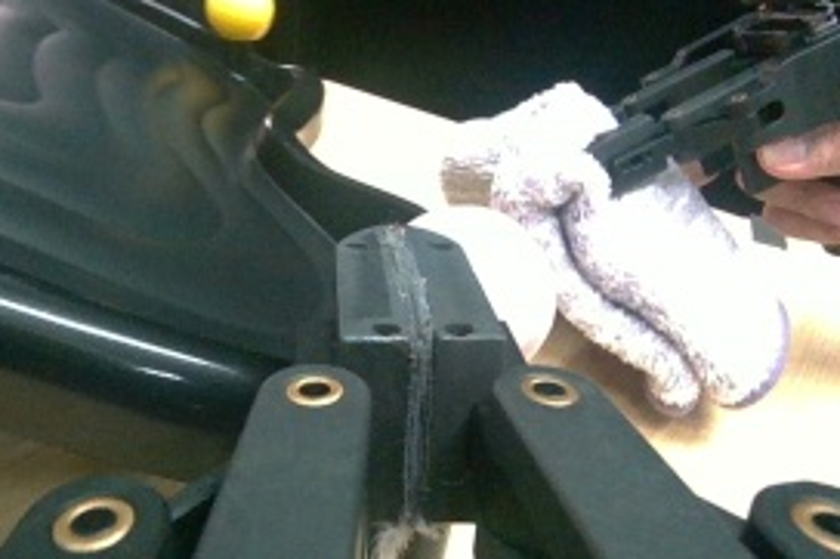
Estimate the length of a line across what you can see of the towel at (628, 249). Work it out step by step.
Actual size ≈ 15.3 cm
Endpoints: (496, 119), (769, 388)
Size in the image = √((769 - 496)² + (388 - 119)²) = 383 px
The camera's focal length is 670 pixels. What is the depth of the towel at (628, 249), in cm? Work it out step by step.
Distance = focal length × actual size / size in the image = 670 × 15.3 / 383 = 26.8 cm
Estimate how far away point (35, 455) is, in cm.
24.1
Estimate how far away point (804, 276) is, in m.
0.40
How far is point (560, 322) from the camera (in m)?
0.33
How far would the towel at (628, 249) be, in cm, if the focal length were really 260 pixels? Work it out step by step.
Distance = focal length × actual size / size in the image = 260 × 15.3 / 383 = 10.4 cm
